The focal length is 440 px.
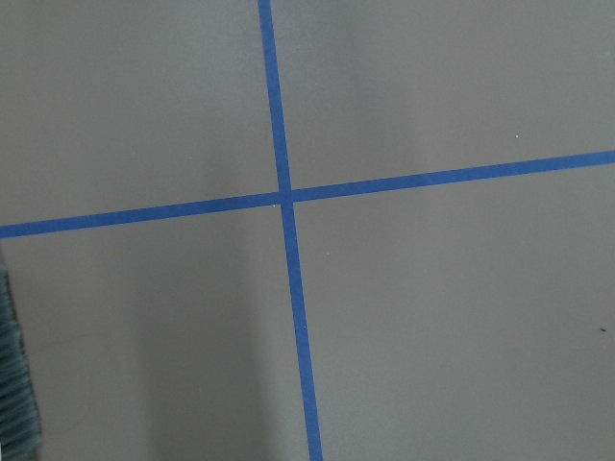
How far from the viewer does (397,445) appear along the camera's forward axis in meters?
0.342

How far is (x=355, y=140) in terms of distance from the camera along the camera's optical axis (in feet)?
1.144

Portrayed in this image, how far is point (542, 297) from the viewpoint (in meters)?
0.344

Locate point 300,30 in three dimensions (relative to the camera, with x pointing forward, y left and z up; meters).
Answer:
(0.351, 0.007, 0.157)

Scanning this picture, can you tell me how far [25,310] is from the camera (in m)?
0.348

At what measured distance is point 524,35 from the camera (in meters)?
0.349

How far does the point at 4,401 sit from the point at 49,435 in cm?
4.3

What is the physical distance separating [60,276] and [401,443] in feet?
0.970

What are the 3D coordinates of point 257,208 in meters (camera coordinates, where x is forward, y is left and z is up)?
(0.348, 0.041, 0.016)

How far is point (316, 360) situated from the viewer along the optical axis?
34.5 cm

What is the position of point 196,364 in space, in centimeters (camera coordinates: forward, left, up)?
(34.6, 8.7, -10.5)

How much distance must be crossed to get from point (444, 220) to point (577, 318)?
12.7 cm

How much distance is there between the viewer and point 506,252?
0.345 meters

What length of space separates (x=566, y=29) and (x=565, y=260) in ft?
0.599

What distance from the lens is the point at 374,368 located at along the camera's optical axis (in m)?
0.344

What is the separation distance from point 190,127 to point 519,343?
0.307 metres

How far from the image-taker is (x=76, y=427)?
0.345 m

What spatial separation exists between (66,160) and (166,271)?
4.65 inches
